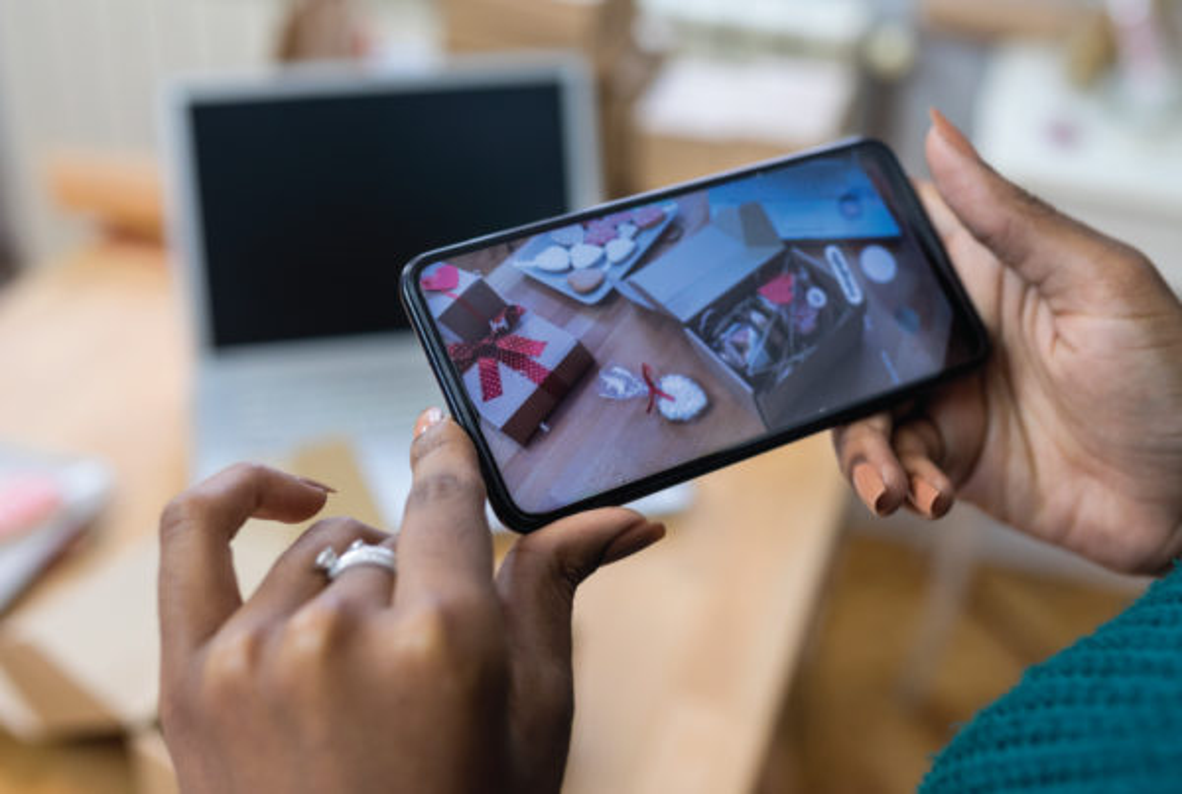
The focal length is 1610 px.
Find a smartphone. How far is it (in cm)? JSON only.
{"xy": [690, 328], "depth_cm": 46.2}
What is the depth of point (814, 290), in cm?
48.4
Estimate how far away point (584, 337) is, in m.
0.45
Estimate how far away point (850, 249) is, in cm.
49.5
